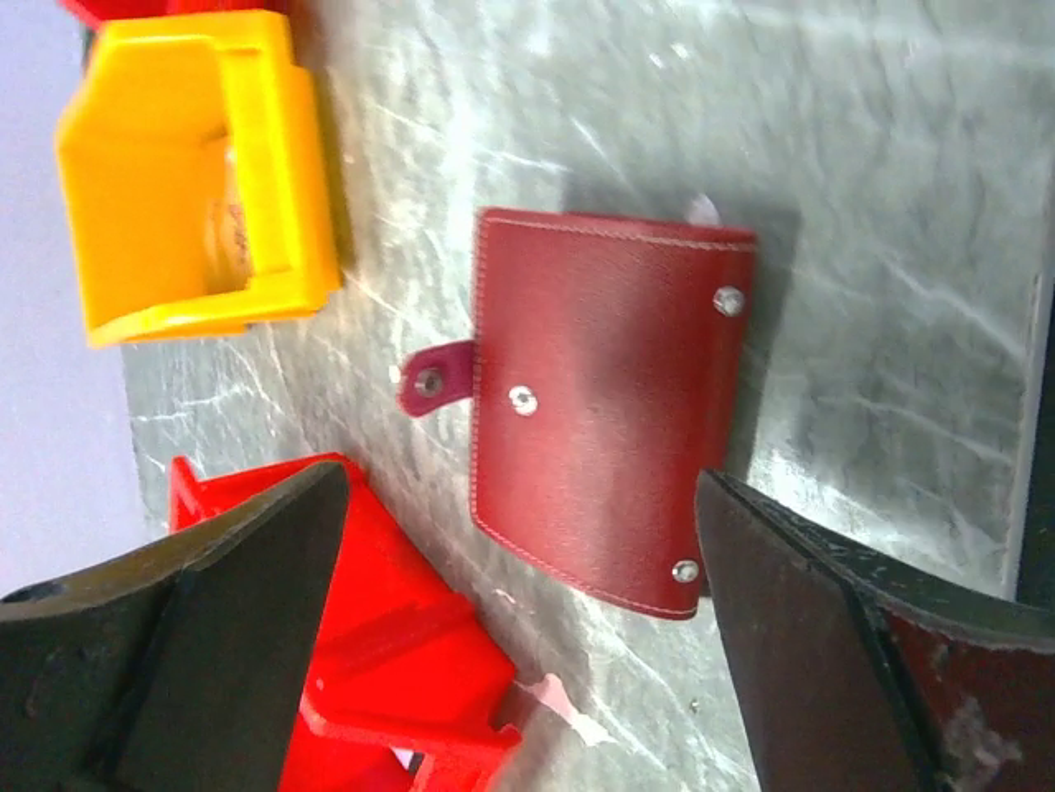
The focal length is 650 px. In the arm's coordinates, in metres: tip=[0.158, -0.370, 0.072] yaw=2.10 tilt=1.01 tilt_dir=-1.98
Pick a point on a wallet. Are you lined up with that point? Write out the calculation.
Wallet: pixel (595, 370)
Going straight down, the gripper lands at: (614, 461)
Error right in the image ≈ -0.005 m
Error up in the image ≈ 0.024 m
Image right, in the arm's axes = (cos(yaw), sin(yaw)) = (cos(2.10), sin(2.10)) = (-0.505, 0.863)
Image up, in the arm's axes = (-sin(yaw), cos(yaw)) = (-0.863, -0.505)
Move = error right * image right + error up * image up = -0.005 * (-0.505, 0.863) + 0.024 * (-0.863, -0.505) = (-0.018, -0.016) m
New position = tip + move = (0.158, -0.370) + (-0.018, -0.016) = (0.140, -0.386) m
Length of the move = sqrt((-0.018)^2 + (-0.016)^2) = 0.024 m
Lined up (within 0.02 m)? 0.024 >= 0.02, so no
